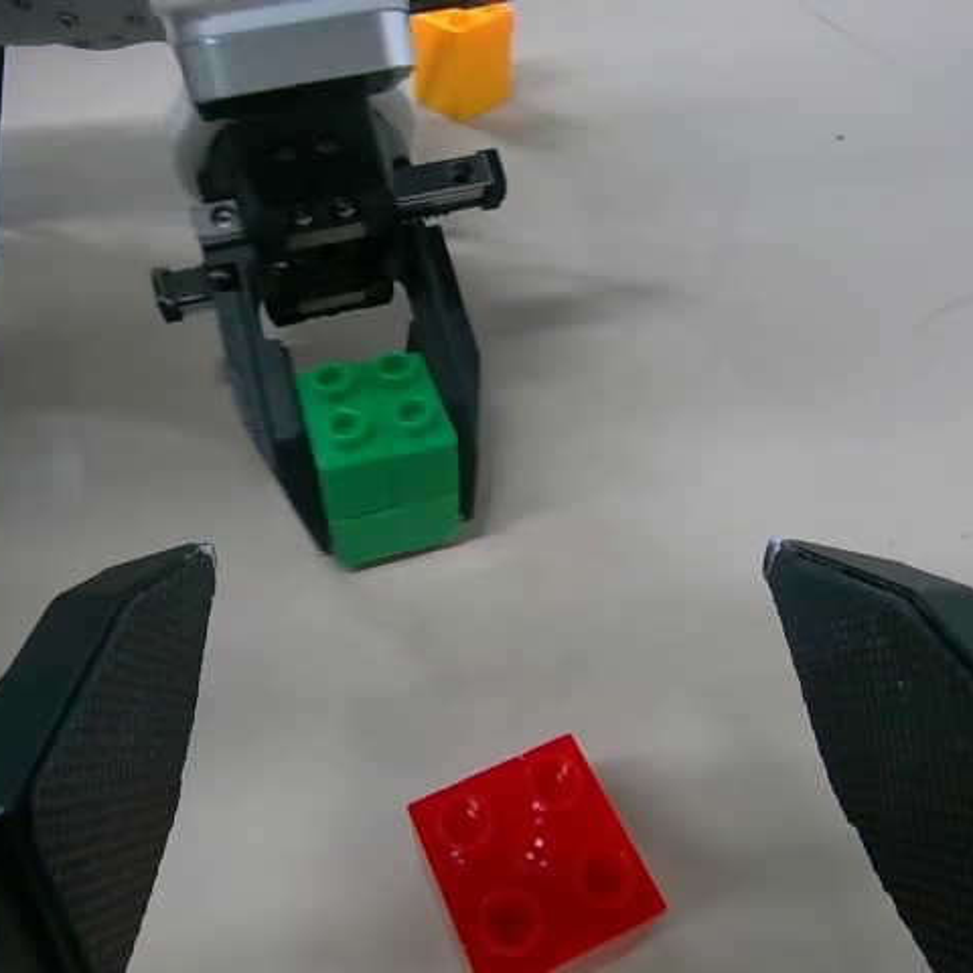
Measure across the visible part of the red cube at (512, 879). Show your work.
True size ≈ 3.0 cm
Endpoints: (447, 909), (623, 831)
Apparent size = √((623 - 447)² + (909 - 831)²) = 193 px
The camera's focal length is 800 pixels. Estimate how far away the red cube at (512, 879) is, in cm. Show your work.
Distance from the camera = focal length × true size / apparent size = 800 × 3.0 / 193 = 12.4 cm
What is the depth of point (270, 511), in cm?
21.1
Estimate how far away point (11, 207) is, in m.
0.317
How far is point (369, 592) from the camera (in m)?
0.194
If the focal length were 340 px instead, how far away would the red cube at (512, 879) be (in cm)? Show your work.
Distance from the camera = focal length × true size / apparent size = 340 × 3.0 / 193 = 5.3 cm
